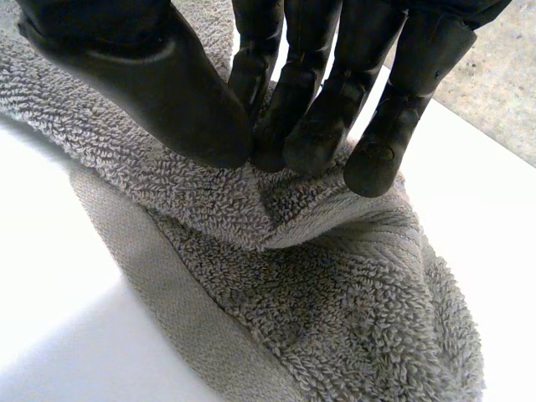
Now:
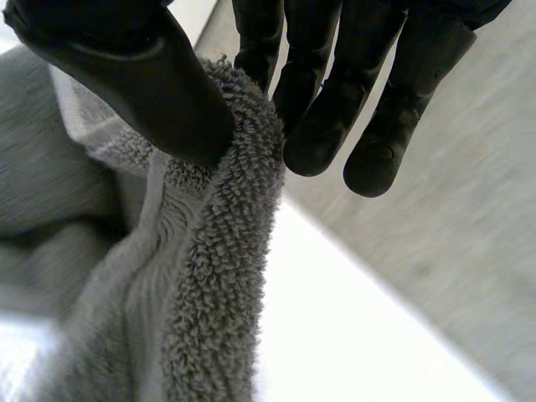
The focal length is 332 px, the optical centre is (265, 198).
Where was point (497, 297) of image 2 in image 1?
out of view
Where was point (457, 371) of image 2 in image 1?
[504, 158]
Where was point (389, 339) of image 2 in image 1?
[435, 128]
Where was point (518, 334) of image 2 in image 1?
out of view
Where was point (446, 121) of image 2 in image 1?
out of view
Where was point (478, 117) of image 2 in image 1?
out of view
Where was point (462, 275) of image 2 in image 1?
[519, 62]
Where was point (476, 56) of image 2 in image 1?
out of view
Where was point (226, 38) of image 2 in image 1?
out of view
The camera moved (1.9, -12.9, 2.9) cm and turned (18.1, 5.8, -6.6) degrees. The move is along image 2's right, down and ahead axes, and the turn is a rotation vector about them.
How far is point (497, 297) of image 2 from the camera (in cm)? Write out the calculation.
Same point in image 1: out of view, so can't triangulate
Estimated depth ≈ 53.8 cm
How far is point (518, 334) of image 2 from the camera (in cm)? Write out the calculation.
Same point in image 1: out of view, so can't triangulate
Estimated depth ≈ 52.3 cm
